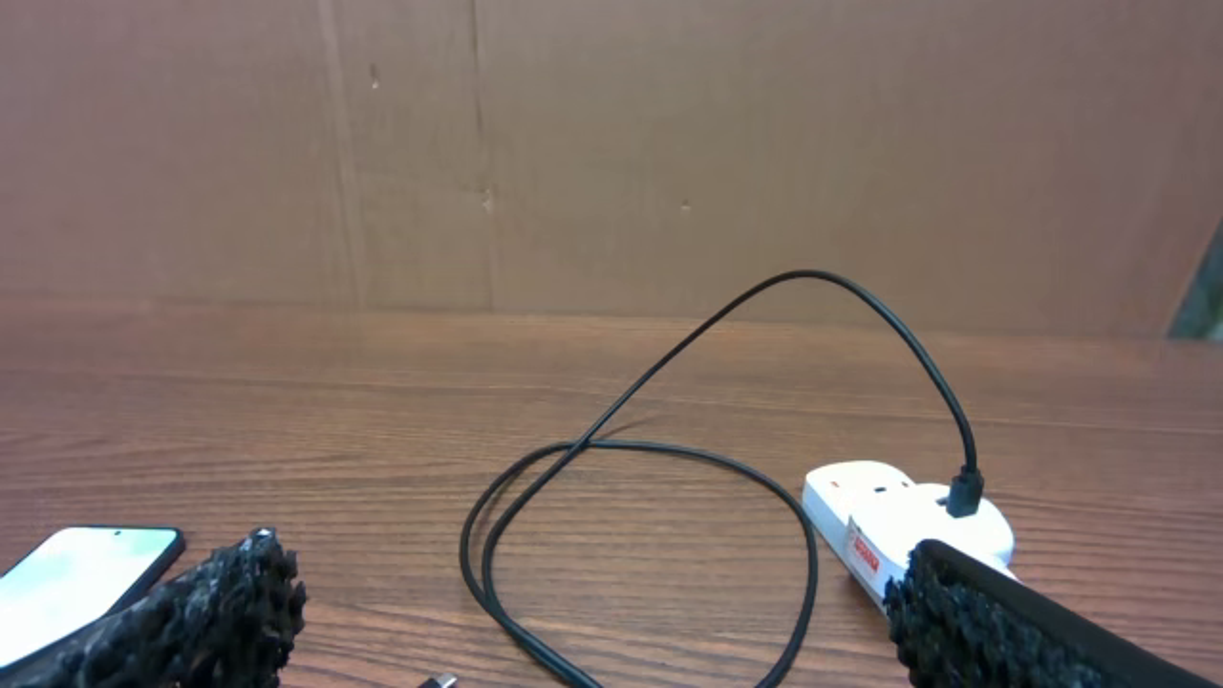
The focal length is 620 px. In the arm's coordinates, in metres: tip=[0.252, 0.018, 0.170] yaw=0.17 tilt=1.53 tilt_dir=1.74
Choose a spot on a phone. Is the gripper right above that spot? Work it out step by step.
Phone: at (96, 564)
Going straight down, the gripper lands: below the image
Offset right in the image ≈ -0.269 m
Offset up in the image ≈ 0.167 m
Image right, in the arm's axes = (cos(yaw), sin(yaw)) = (cos(0.17), sin(0.17)) = (0.986, 0.169)
Image up, in the arm's axes = (-sin(yaw), cos(yaw)) = (-0.169, 0.986)
Move = offset right * image right + offset up * image up = -0.269 * (0.986, 0.169) + 0.167 * (-0.169, 0.986) = (-0.293, 0.119) m
Goal = tip + move = (0.252, 0.018) + (-0.293, 0.119) = (-0.041, 0.137) m
Distance to move = sqrt((-0.293)^2 + 0.119^2) = 0.316 m
Lined up (within 0.02 m)? 0.316 >= 0.02, so no
